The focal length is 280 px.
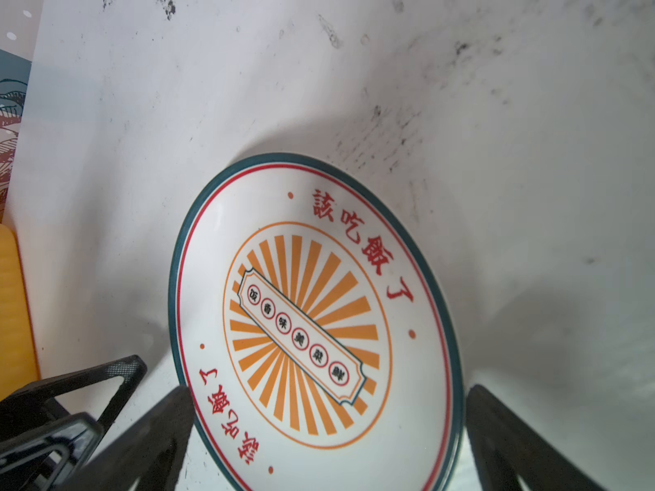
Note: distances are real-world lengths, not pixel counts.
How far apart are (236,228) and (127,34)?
0.206 m

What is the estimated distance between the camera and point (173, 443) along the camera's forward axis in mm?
84

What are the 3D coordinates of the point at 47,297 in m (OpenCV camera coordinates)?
(-0.389, 0.068, 0.387)

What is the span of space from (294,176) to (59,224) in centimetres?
38.2

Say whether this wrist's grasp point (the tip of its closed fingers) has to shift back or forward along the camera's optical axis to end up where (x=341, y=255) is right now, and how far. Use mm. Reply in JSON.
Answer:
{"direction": "forward", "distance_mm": 29}

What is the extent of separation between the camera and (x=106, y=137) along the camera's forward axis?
0.260m

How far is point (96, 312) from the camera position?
0.982 ft

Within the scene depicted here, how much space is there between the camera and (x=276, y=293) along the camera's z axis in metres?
0.149

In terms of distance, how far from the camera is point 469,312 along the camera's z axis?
0.345ft

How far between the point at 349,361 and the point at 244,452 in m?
0.096

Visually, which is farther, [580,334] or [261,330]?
[261,330]

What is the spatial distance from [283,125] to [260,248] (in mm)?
63

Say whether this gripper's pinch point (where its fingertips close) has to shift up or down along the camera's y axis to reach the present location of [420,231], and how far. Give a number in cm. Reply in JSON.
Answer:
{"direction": "up", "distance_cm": 5.4}

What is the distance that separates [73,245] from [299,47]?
1.138 feet

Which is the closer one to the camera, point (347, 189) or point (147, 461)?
point (147, 461)

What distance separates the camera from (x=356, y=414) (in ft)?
0.413

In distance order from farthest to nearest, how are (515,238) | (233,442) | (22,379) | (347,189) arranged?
(22,379) → (233,442) → (347,189) → (515,238)

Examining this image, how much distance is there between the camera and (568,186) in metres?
0.088

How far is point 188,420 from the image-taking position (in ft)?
0.306

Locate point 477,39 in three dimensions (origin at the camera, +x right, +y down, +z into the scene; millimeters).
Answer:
(55, -70, 98)

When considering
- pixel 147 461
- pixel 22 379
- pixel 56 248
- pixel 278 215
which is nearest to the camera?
pixel 147 461

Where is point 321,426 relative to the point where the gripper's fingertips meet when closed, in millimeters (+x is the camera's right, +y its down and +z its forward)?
(-3, 35, 43)

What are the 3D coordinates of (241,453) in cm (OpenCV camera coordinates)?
(-5.1, 11.5, 16.6)

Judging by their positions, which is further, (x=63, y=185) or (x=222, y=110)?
(x=63, y=185)

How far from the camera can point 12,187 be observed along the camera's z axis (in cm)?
44.7

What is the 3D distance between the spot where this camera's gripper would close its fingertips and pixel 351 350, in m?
0.033

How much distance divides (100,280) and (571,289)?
375 millimetres
